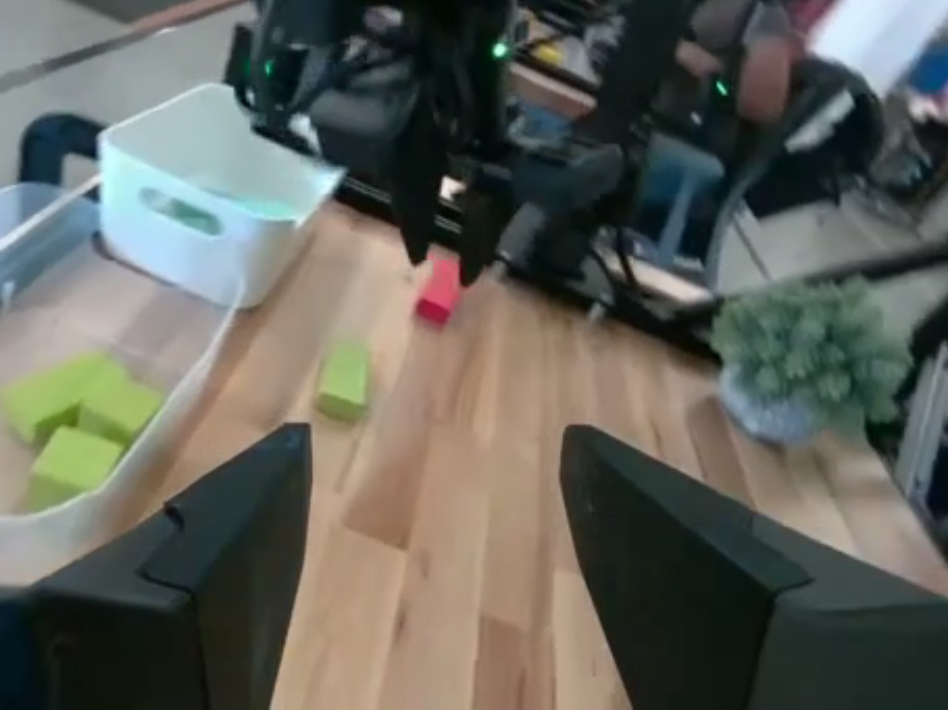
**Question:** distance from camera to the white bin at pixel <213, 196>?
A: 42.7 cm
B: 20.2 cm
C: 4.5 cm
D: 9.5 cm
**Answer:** A: 42.7 cm

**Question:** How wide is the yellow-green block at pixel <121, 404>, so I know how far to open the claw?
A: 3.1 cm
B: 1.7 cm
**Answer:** A: 3.1 cm

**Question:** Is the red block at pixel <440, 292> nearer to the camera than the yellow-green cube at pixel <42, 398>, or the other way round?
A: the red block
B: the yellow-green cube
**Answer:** B: the yellow-green cube

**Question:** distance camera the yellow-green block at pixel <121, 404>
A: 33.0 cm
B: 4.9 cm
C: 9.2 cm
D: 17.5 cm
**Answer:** A: 33.0 cm

